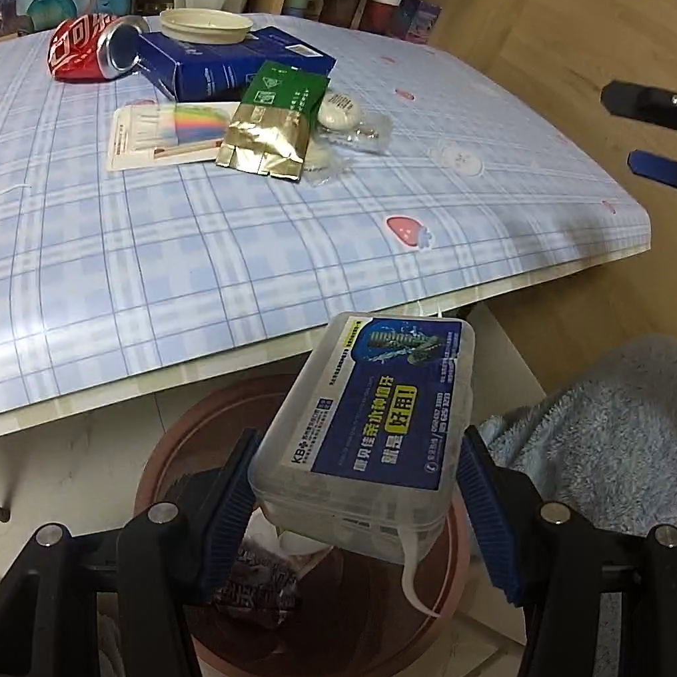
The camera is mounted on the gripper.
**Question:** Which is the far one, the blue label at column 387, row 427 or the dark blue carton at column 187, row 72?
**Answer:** The dark blue carton

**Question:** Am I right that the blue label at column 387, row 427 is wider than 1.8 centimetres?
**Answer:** Yes

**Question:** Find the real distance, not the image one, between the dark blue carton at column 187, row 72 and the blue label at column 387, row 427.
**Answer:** 27.6 centimetres

